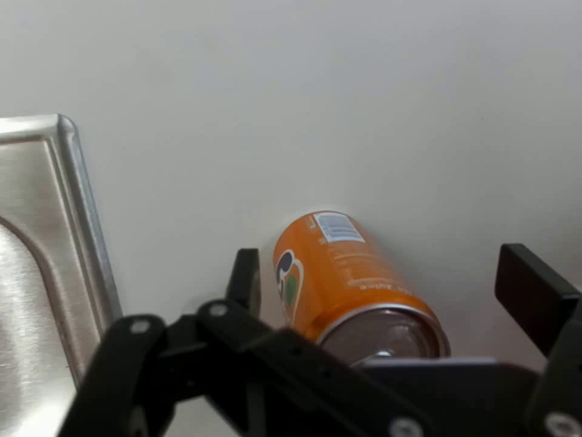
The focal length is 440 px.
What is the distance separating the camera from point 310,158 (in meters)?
0.235

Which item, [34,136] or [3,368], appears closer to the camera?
[34,136]

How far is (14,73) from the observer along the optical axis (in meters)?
0.205

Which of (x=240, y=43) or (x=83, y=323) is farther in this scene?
(x=83, y=323)

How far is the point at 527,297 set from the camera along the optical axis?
0.142 meters

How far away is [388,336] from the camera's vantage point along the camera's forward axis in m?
0.158

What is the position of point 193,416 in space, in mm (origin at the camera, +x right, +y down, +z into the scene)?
(-63, 127, 286)

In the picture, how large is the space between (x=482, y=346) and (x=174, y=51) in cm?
25.9

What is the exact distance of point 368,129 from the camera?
0.234m

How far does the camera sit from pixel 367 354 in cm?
15.9

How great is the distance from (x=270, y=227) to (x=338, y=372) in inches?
6.54

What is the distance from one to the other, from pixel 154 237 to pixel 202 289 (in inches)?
1.61

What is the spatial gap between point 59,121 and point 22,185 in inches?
1.46

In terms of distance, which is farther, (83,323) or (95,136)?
(83,323)

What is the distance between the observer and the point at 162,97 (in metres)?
0.216

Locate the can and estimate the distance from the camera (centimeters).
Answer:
[336, 261], 18.7 centimeters

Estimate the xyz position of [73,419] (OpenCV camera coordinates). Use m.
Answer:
(-0.038, 0.035, 0.079)

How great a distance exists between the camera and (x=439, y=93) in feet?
0.762
